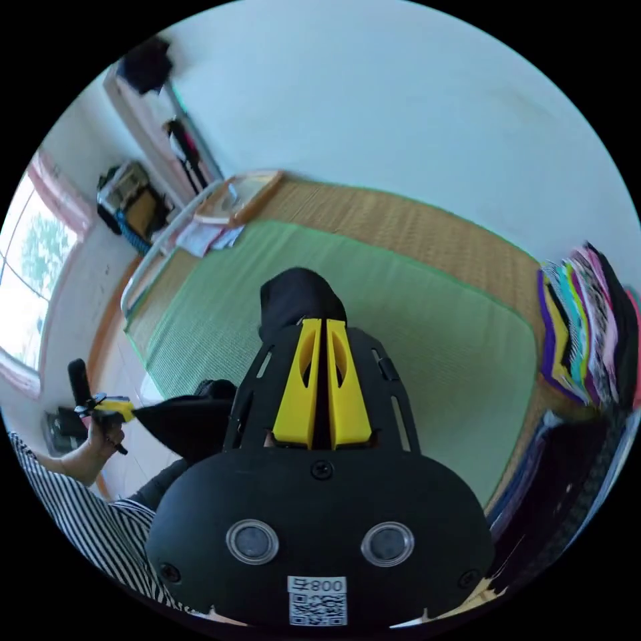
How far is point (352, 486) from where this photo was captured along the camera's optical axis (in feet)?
0.137

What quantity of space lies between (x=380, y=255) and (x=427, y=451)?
0.571 meters

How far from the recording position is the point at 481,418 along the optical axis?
1.174ft

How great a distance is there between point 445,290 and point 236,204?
38.50 inches

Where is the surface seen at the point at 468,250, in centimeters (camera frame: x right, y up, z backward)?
(49.9, 26.2, -51.0)

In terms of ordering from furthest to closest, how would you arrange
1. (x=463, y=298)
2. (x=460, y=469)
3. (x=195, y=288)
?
(x=195, y=288) → (x=463, y=298) → (x=460, y=469)

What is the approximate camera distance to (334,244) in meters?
0.606

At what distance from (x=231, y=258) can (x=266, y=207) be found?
12.30 inches

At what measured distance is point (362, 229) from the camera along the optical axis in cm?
60.8

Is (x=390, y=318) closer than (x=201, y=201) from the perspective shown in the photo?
Yes

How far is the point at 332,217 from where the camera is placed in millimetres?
654

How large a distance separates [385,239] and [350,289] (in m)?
0.228

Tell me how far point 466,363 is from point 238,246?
2.951ft

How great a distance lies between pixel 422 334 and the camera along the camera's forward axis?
1.513ft

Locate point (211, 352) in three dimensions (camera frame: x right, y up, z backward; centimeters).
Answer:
(-36.5, -8.5, -54.8)

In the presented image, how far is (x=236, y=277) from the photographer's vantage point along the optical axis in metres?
0.637

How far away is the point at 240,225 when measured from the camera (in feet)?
2.403

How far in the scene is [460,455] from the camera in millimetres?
340

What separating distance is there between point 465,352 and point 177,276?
116.7 centimetres

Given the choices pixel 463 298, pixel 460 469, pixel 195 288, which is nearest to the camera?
pixel 460 469

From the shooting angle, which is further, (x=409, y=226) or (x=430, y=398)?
(x=409, y=226)

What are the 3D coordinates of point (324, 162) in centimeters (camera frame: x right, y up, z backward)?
(0.3, 72.4, -65.1)

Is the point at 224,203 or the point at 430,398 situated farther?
the point at 224,203
